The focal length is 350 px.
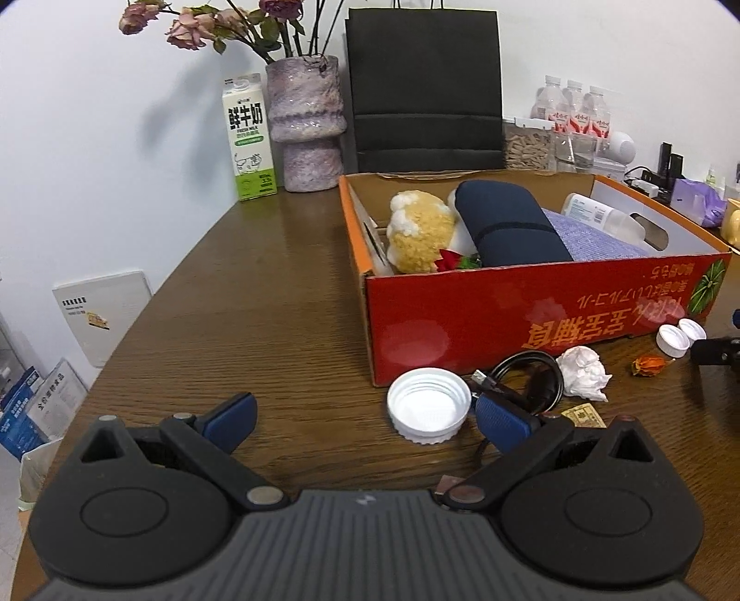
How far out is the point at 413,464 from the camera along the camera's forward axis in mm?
150

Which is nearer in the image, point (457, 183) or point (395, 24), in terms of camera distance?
point (457, 183)

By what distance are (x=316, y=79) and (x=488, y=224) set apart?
42.1cm

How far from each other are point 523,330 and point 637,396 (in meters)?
0.09

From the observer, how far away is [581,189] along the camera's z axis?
1.188 ft

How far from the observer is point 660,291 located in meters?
0.17

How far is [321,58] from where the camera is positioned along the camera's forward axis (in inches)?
17.33

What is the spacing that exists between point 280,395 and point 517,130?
58.1 cm

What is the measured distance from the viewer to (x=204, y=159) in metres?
0.62

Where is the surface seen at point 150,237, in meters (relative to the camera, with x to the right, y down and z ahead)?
(-0.531, -0.176, 0.714)

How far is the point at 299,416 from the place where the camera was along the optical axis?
0.18m

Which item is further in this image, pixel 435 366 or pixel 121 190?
pixel 121 190

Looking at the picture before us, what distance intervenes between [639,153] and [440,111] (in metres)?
0.59

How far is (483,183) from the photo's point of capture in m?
0.25

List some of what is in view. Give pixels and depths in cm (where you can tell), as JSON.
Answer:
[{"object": "crumpled tissue", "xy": [584, 372], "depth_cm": 16.5}, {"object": "black cable", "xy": [539, 377]}, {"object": "small beige block", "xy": [584, 415], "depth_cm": 14.5}, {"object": "wooden table", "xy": [259, 296], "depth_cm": 29.0}, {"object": "plush toy", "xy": [420, 231], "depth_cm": 25.5}, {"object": "large white cap", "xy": [428, 406], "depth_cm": 16.3}]

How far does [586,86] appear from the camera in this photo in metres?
0.53

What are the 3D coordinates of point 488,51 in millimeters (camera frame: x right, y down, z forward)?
(202, -429, 429)
